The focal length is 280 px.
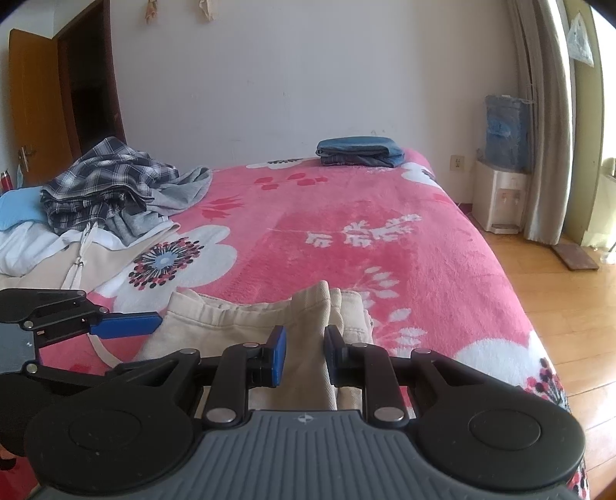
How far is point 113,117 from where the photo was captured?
1563 mm

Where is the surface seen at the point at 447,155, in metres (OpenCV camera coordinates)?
(0.813, -0.619, 1.420)

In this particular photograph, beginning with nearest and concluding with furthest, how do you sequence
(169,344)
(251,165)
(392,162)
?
1. (169,344)
2. (392,162)
3. (251,165)

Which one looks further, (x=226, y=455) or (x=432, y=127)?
(x=432, y=127)

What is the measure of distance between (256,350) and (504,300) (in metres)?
0.27

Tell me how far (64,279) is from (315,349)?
40.2 cm

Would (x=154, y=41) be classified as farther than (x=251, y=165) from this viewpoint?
Yes

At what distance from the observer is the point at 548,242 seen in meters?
1.13

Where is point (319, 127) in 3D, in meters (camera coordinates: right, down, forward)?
(0.078, -0.758, 1.474)

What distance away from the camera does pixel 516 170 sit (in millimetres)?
1144

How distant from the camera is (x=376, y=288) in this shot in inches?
11.46

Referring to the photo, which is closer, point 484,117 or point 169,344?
point 169,344

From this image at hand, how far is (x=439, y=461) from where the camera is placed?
4.0cm

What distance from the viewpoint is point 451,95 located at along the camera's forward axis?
1.22 meters

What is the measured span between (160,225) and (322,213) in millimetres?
288

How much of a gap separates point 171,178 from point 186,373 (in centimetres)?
65.9

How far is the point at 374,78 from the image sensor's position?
1.27 metres

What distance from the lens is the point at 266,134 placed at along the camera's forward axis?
5.036ft

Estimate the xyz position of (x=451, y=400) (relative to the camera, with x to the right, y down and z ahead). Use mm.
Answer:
(35, 33, 57)

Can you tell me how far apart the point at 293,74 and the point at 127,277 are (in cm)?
142.6

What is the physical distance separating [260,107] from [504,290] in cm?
157.5

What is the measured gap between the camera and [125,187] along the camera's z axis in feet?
1.33

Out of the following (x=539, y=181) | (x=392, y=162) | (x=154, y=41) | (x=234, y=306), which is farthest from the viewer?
(x=154, y=41)
